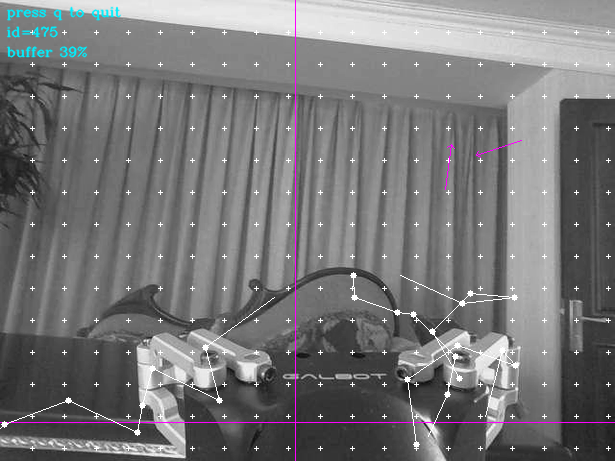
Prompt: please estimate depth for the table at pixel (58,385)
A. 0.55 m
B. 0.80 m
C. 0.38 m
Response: A.

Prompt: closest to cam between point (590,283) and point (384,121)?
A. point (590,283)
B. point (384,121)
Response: A.

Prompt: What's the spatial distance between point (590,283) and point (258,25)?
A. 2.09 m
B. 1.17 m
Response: A.

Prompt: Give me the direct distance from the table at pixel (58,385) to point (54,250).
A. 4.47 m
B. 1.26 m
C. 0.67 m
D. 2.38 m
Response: D.

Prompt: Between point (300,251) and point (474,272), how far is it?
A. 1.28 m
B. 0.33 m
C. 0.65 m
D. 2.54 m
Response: A.

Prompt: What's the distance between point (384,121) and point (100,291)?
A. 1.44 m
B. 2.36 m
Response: B.

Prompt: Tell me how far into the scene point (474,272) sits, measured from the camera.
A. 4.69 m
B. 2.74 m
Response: B.

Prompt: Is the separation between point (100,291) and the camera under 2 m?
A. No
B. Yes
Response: A.

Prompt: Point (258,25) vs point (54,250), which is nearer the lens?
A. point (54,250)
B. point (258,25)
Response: B.

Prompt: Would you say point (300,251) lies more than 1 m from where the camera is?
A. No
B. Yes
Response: B.

